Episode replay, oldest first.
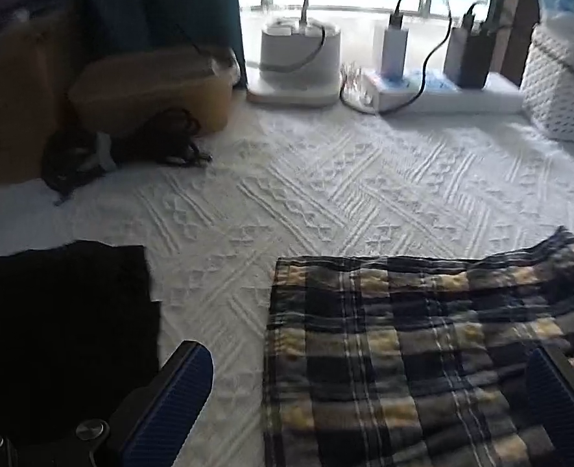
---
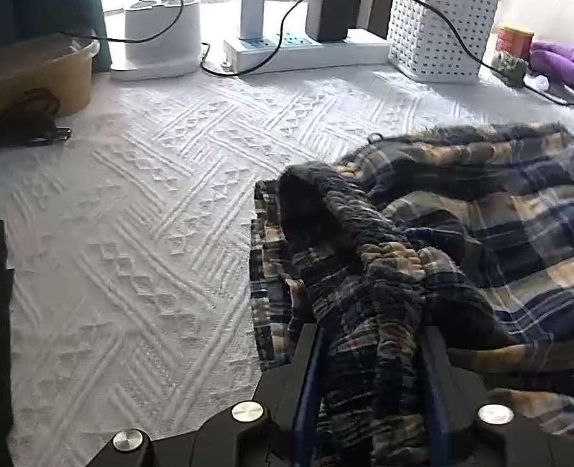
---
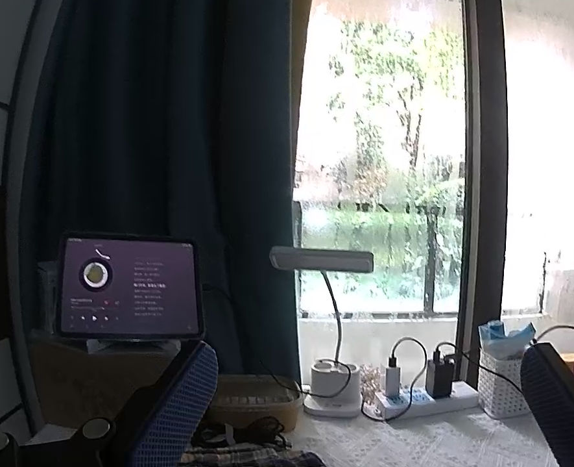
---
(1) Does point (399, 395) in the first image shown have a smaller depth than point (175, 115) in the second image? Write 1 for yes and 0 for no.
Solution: 1
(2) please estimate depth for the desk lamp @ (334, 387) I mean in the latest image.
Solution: around 68.0 cm
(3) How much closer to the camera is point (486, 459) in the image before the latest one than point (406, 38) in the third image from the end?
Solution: 33.7 cm
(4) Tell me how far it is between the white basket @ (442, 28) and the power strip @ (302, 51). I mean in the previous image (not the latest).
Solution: around 15.3 cm
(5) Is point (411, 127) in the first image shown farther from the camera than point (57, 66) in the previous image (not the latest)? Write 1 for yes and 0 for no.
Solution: 1
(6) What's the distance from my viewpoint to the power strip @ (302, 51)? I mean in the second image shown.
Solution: around 40.0 cm
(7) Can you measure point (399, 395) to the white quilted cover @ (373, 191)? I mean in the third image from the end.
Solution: around 16.1 cm
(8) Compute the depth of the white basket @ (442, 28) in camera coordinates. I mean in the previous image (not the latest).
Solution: around 36.4 cm
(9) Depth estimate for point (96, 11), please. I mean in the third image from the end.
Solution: around 35.2 cm
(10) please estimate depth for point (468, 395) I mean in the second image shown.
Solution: around 7.6 cm
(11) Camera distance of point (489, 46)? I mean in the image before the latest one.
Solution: around 54.2 cm
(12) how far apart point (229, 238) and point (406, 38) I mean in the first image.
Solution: around 31.0 cm
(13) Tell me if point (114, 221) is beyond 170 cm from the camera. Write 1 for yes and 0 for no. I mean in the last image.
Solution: 0
